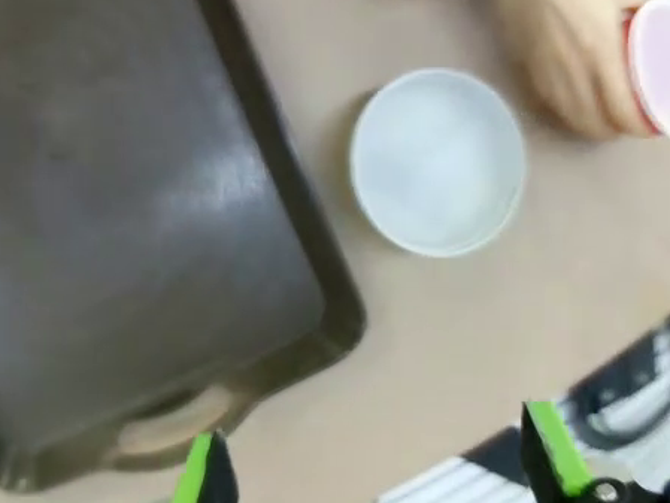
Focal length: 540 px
Input: How wide does the hand have to open to take the white bowl at (437, 154), in metres? Number only.
Output: 0.109
Input: i need the depth for the tray at (109, 263)
I need it in metres. Number only.
Output: 0.309
